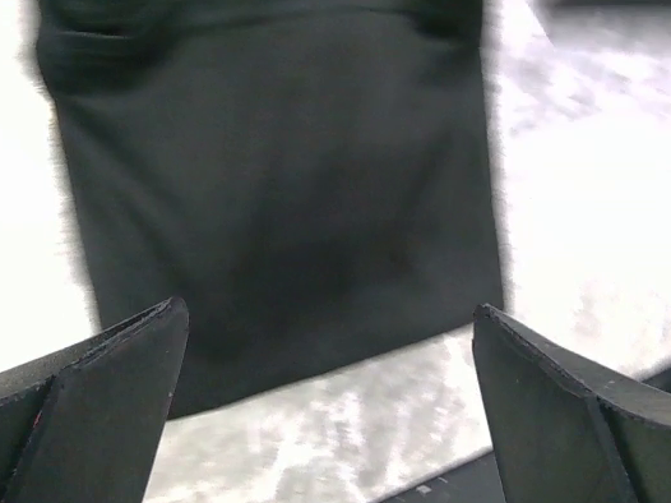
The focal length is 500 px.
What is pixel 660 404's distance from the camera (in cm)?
7.6

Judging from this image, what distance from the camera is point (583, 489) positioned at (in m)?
0.08

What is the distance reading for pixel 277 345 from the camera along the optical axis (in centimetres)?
24.3

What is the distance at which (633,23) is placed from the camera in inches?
11.68

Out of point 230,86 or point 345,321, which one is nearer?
point 230,86

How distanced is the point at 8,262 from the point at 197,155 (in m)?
0.09

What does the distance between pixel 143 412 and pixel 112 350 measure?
0.02m

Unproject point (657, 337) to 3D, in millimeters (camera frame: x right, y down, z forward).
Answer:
(230, 61, 347)

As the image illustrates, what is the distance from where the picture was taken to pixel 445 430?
29.7cm

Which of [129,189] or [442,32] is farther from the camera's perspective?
[442,32]

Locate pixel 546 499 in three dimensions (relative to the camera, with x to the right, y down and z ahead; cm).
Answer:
(4.0, 4.7, 9.3)

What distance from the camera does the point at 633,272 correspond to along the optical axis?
0.33 m

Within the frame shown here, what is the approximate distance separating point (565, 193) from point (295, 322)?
183 mm

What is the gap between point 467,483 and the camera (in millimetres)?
307

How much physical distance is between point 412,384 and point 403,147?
0.436ft

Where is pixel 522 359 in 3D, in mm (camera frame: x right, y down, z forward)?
(40, 23, 106)

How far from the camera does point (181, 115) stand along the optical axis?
0.22 metres

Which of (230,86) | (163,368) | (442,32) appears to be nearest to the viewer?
(163,368)

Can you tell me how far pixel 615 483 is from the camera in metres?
0.07

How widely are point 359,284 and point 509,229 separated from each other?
0.10m

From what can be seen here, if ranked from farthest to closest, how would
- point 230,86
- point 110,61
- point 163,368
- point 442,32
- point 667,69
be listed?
1. point 667,69
2. point 442,32
3. point 230,86
4. point 110,61
5. point 163,368

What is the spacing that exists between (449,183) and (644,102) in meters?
0.15

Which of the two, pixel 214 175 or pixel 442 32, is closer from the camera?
pixel 214 175
